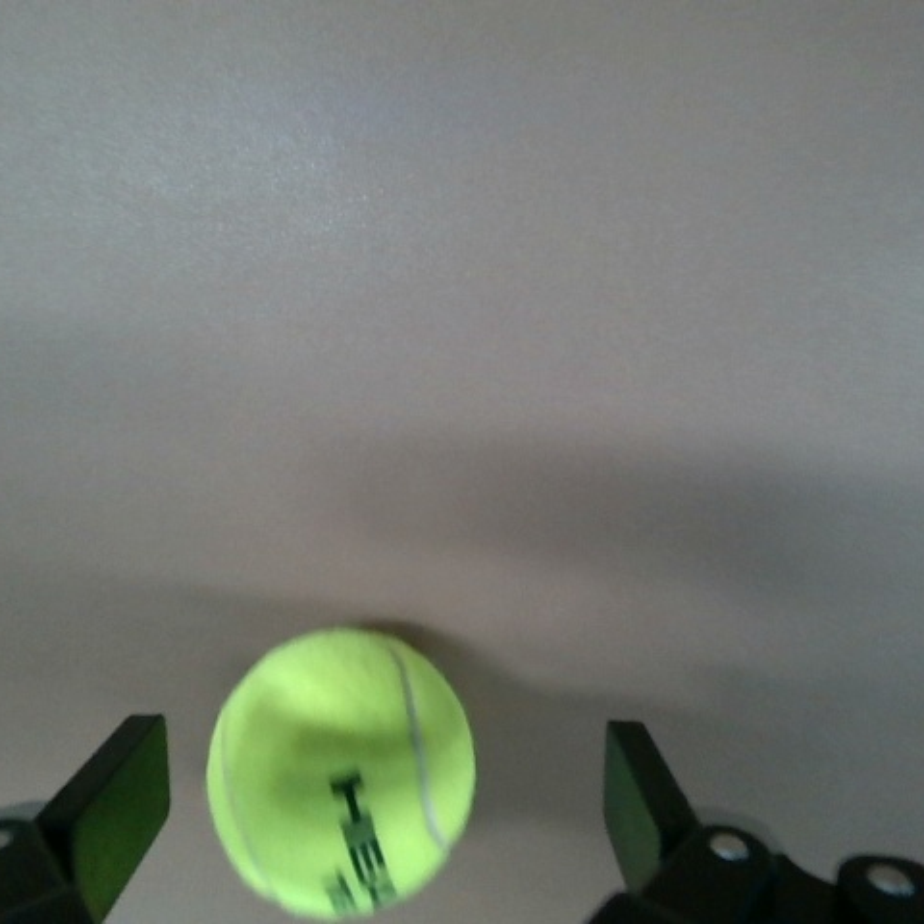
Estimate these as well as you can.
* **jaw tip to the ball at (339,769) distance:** 1.3 cm.
